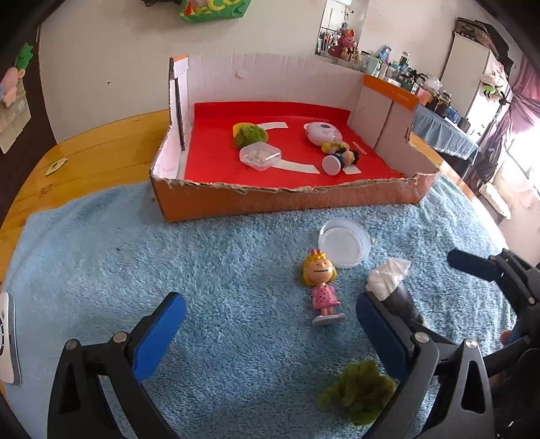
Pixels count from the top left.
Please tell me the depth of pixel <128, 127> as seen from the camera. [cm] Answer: about 26.6 centimeters
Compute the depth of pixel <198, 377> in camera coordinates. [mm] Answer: about 91 millimeters
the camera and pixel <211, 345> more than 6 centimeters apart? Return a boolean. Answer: true
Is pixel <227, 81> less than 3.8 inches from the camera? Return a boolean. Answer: false
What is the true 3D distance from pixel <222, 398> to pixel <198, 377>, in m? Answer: about 0.018 meters
